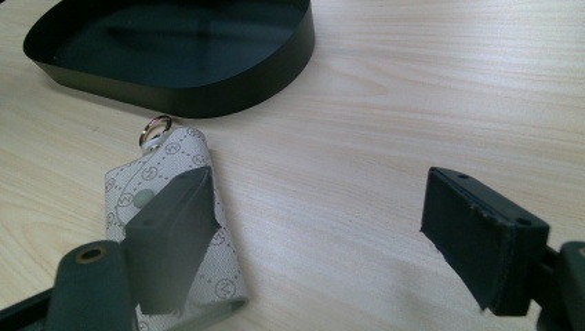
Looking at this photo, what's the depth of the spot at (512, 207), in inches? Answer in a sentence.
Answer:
The estimated depth of the spot at (512, 207) from the camera is 2.8 inches.
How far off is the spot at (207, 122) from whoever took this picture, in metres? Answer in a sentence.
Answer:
From the lens, the spot at (207, 122) is about 0.213 metres away.
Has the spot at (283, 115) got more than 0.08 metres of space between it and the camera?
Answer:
yes
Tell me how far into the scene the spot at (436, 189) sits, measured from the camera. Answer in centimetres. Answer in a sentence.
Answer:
From the lens, the spot at (436, 189) is about 9.0 centimetres away.
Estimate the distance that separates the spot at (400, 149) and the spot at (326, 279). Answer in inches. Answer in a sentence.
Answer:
The 3D distance between the spot at (400, 149) and the spot at (326, 279) comes to 3.2 inches.
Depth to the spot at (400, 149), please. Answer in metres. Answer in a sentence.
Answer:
The estimated depth of the spot at (400, 149) from the camera is 0.168 metres.
